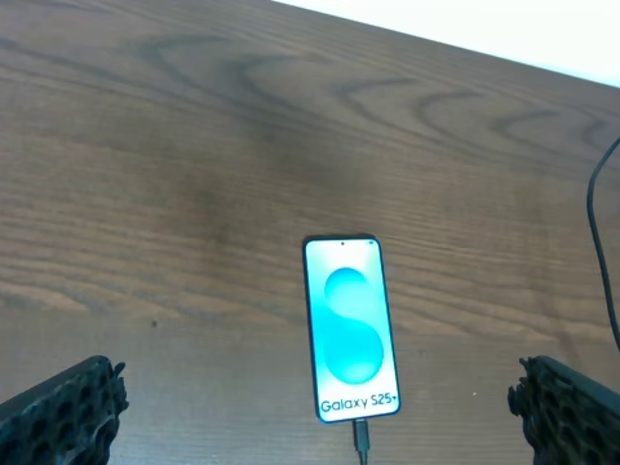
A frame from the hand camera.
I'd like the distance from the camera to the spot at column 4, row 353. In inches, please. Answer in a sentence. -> It's about 12.1 in away.
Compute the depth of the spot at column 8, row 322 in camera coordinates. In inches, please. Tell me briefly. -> 12.3 in.
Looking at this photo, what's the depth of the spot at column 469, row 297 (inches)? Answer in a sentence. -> That's 16.5 in.
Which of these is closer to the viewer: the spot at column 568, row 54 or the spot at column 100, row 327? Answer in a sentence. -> I'd say the spot at column 100, row 327.
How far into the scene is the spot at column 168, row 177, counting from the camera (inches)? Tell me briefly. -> Around 14.8 in.
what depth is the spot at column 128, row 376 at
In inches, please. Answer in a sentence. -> The depth is 12.7 in.
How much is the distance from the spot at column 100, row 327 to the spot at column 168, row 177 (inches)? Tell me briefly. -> About 5.4 in.
